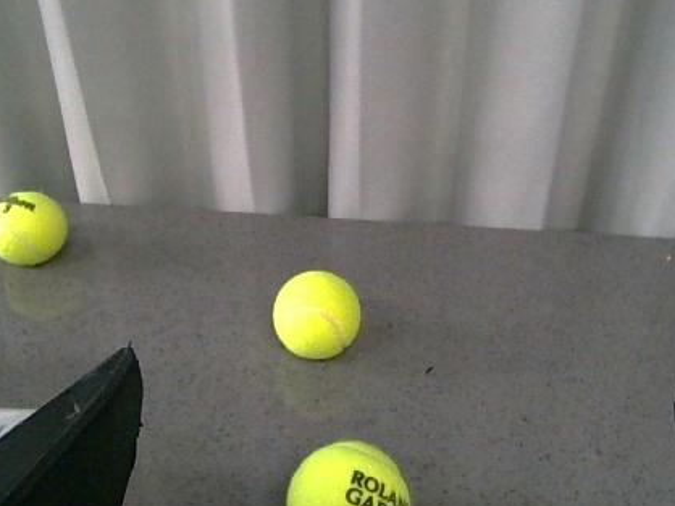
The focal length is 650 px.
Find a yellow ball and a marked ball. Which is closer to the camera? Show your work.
Yellow ball: pixel (347, 505), depth: about 32.8 cm
Marked ball: pixel (25, 227), depth: about 57.6 cm
Compare the depths: 32.8 < 57.6
Closer: yellow ball
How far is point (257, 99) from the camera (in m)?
0.639
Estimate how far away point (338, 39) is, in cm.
60.4
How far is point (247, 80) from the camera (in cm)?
62.4
